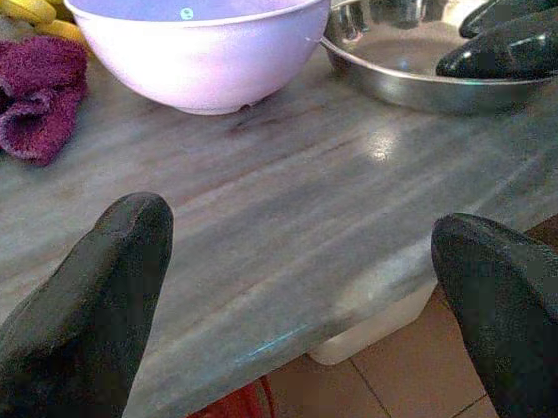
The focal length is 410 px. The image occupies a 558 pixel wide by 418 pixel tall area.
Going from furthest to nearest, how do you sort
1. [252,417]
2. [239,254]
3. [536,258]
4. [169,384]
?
[252,417] > [239,254] > [169,384] > [536,258]

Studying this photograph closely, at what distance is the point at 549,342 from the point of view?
6.3 cm

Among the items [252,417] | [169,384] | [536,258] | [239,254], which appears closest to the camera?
[536,258]

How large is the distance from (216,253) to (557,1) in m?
0.223

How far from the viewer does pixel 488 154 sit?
0.634ft

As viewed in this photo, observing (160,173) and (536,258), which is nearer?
(536,258)

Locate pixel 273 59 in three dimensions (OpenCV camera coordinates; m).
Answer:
(-0.003, -0.070, 0.186)

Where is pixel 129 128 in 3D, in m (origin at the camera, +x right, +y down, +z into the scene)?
(-0.081, -0.044, 0.216)

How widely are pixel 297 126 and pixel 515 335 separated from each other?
161 millimetres

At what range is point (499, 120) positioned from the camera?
0.213m

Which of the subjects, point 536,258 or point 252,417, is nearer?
point 536,258

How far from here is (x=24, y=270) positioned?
14.8cm

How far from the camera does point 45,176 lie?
0.613 feet

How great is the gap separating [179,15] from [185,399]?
23.4 centimetres

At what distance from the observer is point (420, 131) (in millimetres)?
208

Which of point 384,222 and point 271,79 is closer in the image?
point 384,222

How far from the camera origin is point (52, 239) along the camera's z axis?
0.159 metres

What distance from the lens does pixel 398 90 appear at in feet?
0.725

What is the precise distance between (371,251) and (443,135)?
90mm

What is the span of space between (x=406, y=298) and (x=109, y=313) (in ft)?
0.375

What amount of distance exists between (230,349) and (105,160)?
0.389ft

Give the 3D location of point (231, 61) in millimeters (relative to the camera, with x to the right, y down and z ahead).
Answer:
(-21, -67, 179)

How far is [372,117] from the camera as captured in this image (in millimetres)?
219
